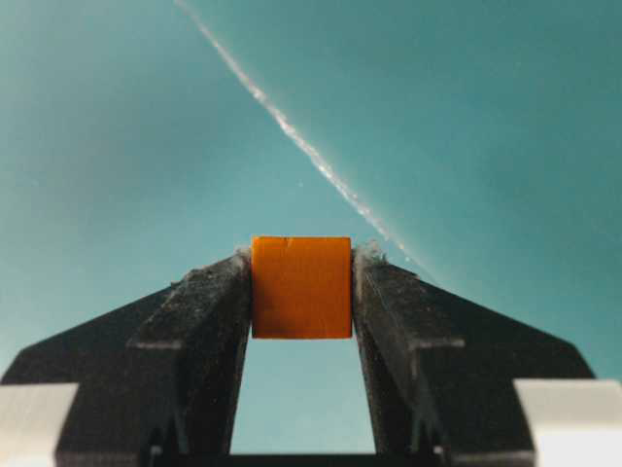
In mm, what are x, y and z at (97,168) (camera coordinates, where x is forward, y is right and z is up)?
(338, -112, 39)

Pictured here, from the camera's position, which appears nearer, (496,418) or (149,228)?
(496,418)

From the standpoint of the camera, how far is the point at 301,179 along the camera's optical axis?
0.337 meters

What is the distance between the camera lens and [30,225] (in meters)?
0.335

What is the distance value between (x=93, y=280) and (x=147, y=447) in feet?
0.883

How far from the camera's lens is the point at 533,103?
0.319 m

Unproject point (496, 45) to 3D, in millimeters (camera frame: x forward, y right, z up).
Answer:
(321, 96, 100)

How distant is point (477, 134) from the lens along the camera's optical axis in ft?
1.060

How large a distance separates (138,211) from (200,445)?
239 millimetres

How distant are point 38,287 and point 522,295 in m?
0.252

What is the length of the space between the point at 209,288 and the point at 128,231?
227 millimetres

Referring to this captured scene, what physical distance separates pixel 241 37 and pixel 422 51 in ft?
0.319

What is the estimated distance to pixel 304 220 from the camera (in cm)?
33.5

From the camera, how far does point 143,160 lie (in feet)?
1.111

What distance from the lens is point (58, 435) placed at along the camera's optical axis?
77mm

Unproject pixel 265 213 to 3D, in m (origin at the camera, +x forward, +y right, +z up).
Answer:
(0.336, -0.022, 0.015)

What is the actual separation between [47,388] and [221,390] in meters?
0.049

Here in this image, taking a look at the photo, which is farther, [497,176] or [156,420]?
[497,176]

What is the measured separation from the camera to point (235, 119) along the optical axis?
1.117ft

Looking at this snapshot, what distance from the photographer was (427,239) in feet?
1.083

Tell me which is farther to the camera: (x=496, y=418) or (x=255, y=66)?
(x=255, y=66)
